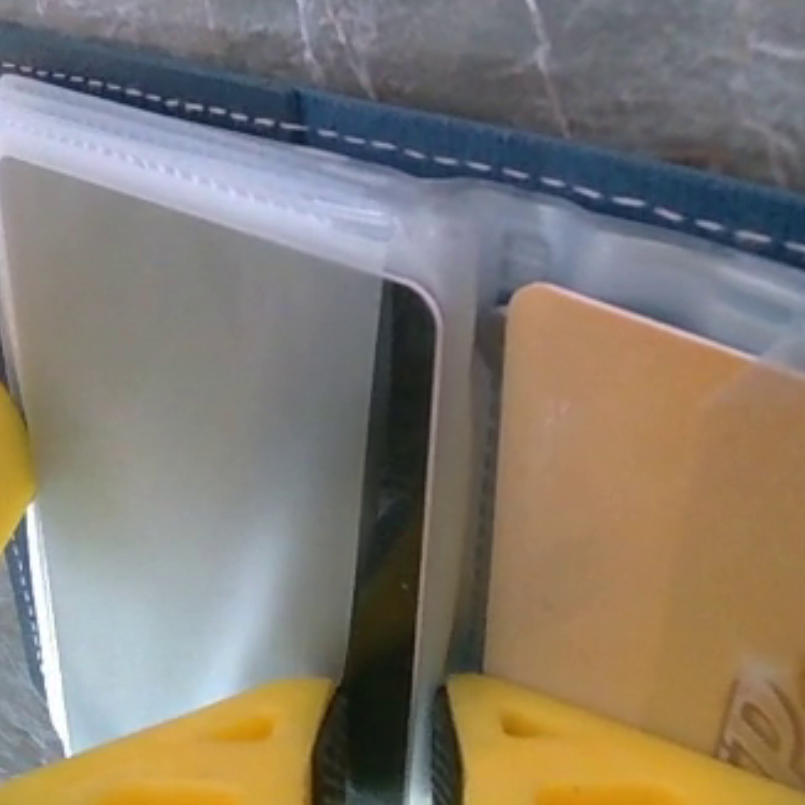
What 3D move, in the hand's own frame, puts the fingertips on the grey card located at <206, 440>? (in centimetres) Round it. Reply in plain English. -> 2 cm to the left, 2 cm up and 1 cm forward to reach the grey card located at <206, 440>.
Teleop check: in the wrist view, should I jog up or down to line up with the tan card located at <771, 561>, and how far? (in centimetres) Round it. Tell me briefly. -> Jog 3 cm up.
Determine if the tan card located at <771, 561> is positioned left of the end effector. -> no
